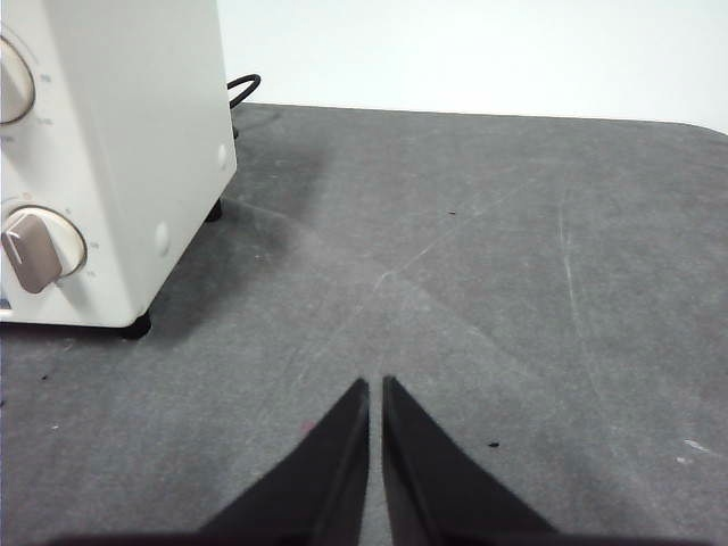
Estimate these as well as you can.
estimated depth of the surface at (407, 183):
0.484 meters
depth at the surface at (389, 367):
0.284 meters
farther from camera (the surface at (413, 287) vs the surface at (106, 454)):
the surface at (413, 287)
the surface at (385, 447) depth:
0.110 meters
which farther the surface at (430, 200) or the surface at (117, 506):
the surface at (430, 200)
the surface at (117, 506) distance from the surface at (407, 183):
0.354 meters
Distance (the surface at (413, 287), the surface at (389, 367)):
0.078 meters
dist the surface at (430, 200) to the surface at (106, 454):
0.317 meters
